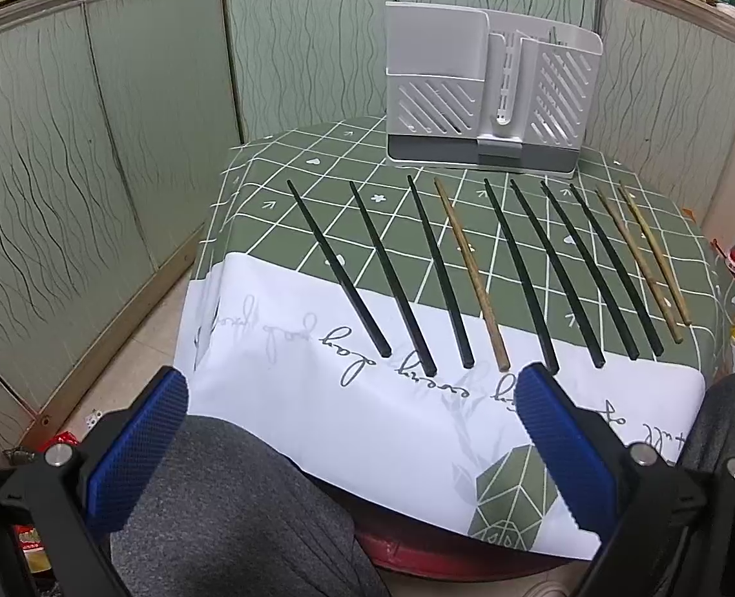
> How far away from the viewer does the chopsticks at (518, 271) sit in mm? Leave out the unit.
310
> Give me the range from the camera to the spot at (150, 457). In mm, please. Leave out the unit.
83
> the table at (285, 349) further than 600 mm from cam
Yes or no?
No
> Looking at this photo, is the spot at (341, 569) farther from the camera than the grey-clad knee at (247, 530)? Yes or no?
Yes
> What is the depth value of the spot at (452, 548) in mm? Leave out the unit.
290
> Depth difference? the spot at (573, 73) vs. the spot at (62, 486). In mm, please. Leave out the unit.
284
